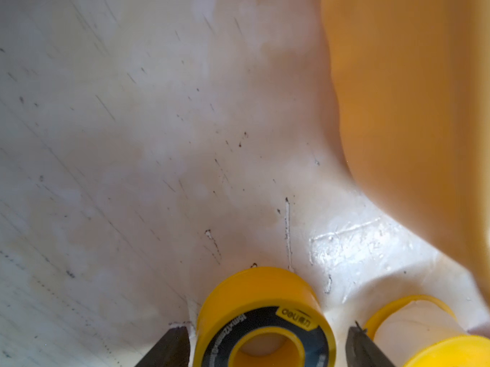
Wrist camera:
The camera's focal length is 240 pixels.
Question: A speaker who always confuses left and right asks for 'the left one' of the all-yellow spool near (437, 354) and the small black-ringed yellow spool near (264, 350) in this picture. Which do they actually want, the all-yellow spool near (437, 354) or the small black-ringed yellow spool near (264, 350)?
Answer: the all-yellow spool

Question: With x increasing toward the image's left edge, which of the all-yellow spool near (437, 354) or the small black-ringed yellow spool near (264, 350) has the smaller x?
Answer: the all-yellow spool

